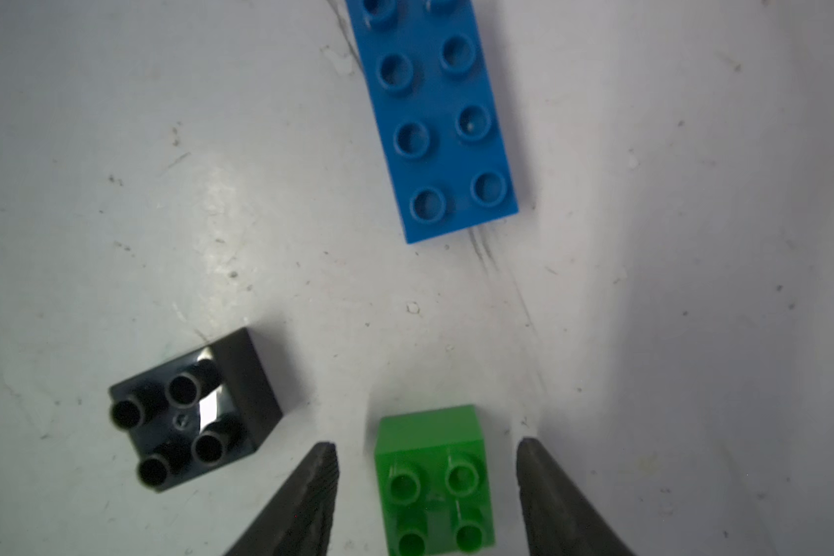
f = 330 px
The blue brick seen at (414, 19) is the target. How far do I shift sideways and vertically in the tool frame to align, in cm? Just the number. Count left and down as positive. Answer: 0.3, -10.4
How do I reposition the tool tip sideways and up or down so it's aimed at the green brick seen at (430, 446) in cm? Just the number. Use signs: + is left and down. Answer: -0.2, -0.2
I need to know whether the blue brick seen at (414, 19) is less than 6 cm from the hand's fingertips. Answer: no
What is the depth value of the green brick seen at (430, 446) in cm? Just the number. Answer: 9.7
